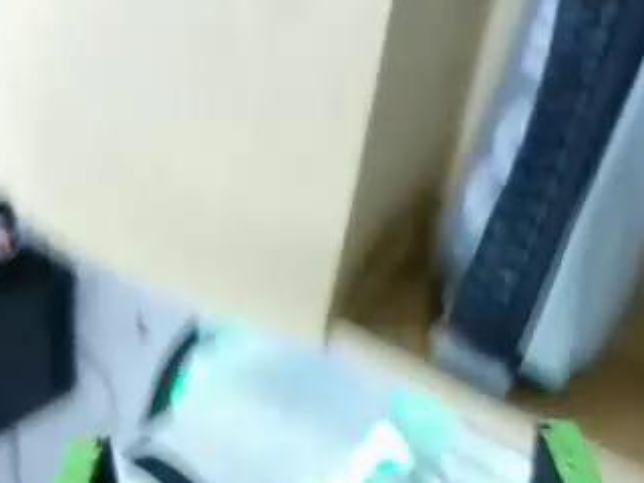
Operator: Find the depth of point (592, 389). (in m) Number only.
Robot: 0.264
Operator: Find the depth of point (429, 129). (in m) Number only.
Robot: 0.268
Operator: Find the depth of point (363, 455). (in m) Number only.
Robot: 0.515
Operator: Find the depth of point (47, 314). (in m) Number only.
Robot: 2.018
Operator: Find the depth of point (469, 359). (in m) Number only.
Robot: 0.249
